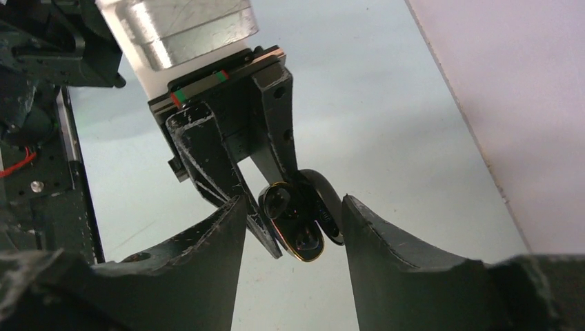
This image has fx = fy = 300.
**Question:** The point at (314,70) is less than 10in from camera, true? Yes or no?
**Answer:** no

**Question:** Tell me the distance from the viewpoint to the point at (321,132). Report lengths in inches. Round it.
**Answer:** around 21in

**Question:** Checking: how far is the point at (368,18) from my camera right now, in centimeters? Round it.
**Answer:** around 65cm

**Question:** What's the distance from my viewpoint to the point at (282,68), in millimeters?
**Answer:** around 160mm

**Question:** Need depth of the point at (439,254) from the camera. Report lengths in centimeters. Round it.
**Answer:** around 8cm

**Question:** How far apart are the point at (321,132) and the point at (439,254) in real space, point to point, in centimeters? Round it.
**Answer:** around 47cm

